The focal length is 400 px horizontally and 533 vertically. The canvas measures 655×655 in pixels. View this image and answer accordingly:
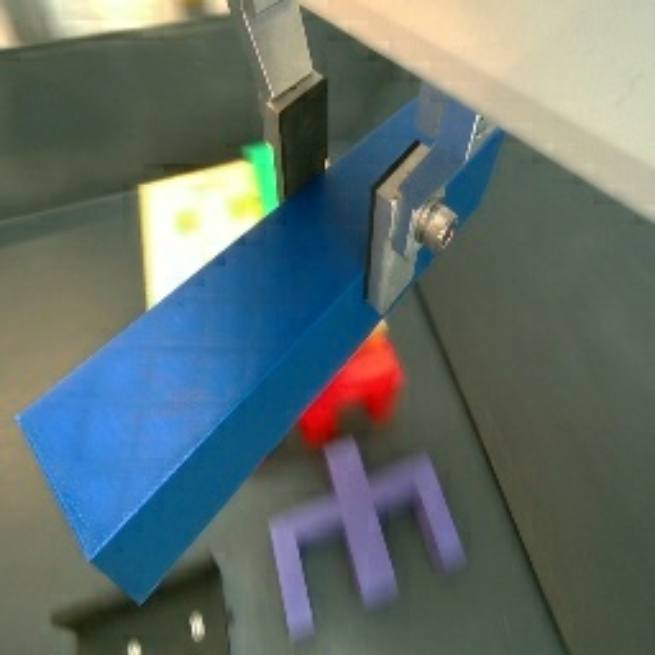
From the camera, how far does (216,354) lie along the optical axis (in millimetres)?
114

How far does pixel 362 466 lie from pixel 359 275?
0.876 feet

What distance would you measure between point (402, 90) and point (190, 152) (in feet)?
1.044

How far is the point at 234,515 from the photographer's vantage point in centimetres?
38.0

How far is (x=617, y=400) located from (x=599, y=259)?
9.6cm

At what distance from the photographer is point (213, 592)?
13.57 inches

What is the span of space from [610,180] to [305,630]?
32.5cm

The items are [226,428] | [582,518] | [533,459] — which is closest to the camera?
[226,428]

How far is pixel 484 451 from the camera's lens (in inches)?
16.33

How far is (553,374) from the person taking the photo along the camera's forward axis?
1.218ft

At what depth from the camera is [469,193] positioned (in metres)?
0.186

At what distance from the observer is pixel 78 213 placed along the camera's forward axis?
1.789 ft

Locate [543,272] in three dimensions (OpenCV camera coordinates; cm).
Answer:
(22.0, -4.0, 39.1)

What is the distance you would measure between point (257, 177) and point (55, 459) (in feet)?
1.316

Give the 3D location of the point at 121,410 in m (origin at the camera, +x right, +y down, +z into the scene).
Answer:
(-0.052, 0.016, 0.104)

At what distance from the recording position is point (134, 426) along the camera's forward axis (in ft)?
0.333

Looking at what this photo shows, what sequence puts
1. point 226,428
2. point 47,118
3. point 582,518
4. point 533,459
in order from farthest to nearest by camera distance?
point 47,118 > point 533,459 > point 582,518 > point 226,428

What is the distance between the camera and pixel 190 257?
445 mm

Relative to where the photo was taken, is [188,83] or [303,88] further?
[188,83]

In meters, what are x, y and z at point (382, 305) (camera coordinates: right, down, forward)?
(0.021, -0.005, 0.135)

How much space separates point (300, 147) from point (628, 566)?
0.356 meters

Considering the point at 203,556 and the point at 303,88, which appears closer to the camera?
the point at 303,88

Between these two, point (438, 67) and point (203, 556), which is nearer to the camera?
point (438, 67)
